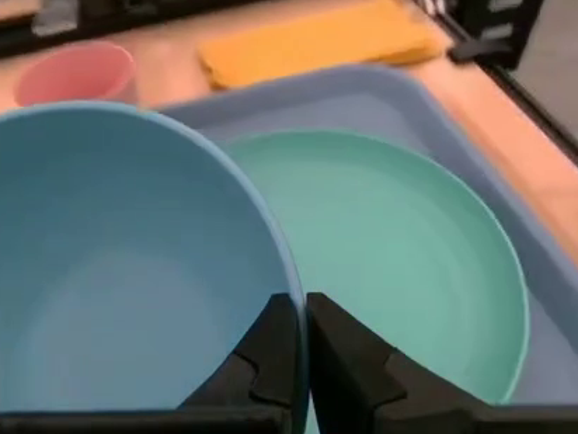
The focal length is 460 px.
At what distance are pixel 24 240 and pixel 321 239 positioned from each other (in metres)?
0.212

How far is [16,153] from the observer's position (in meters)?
0.132

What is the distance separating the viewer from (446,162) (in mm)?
363

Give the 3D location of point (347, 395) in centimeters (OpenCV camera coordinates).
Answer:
(0.9, 2.8, 7.0)

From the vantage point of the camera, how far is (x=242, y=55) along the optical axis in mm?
492

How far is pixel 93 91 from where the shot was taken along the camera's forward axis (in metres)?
0.332

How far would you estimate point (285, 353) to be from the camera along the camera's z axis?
0.243 ft

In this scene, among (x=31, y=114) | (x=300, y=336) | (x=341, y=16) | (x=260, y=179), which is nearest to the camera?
(x=300, y=336)

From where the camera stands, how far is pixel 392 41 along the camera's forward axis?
49.1 centimetres

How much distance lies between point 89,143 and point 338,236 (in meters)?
0.216

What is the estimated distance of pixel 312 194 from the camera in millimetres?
345

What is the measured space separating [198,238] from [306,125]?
28.3cm

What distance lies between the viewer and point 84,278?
0.494ft

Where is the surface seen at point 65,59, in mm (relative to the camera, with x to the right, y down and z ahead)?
(-160, -112, 314)

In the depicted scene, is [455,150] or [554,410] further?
[455,150]

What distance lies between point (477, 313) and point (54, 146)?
23.7 centimetres

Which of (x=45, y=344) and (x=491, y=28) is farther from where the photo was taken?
(x=491, y=28)

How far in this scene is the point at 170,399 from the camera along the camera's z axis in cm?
14.0

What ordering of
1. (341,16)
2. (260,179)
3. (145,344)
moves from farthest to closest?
(341,16) → (260,179) → (145,344)

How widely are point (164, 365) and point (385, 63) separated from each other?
1.323ft

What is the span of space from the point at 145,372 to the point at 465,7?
67.9 centimetres

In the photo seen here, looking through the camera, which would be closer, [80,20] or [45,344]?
[45,344]

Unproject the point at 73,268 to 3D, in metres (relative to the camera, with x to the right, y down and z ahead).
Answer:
(-0.074, 0.018, 0.151)
